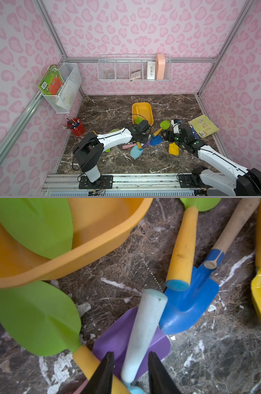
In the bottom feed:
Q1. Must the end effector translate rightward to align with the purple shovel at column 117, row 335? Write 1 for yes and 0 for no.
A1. 0

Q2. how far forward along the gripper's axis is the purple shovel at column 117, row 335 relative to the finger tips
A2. 3.5 cm

